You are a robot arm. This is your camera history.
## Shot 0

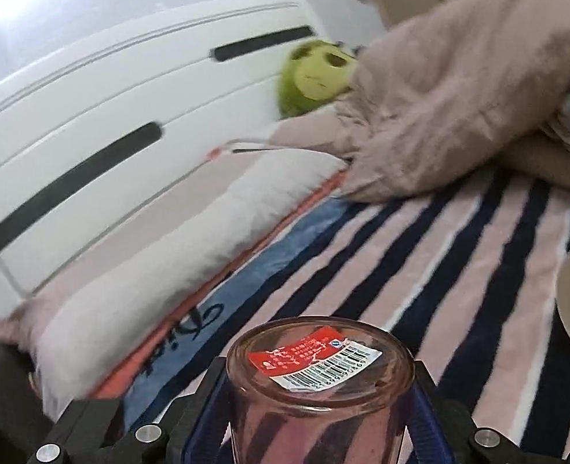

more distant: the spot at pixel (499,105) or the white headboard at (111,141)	the white headboard at (111,141)
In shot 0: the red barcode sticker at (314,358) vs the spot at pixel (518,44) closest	the red barcode sticker at (314,358)
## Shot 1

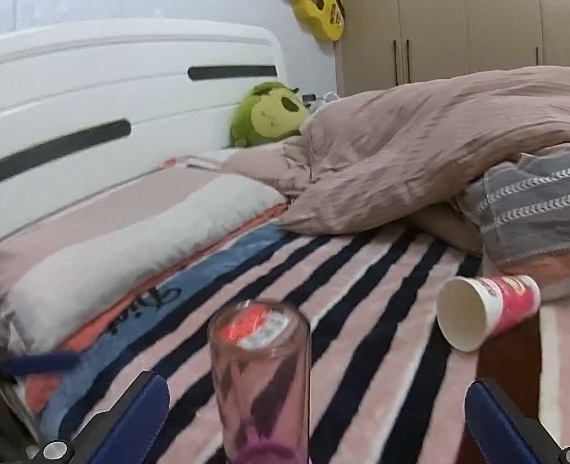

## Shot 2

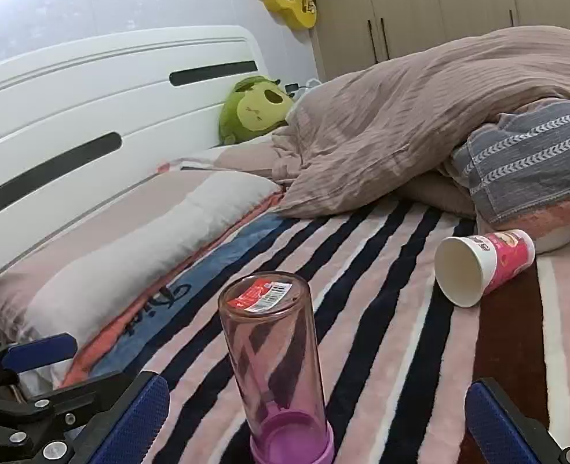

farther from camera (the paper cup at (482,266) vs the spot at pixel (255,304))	the paper cup at (482,266)
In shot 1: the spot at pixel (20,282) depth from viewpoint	0.419 m
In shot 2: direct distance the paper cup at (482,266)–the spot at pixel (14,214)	0.954 m
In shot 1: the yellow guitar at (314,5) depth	1.736 m
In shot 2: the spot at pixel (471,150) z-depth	0.506 m
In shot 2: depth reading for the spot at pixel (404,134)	0.613 m
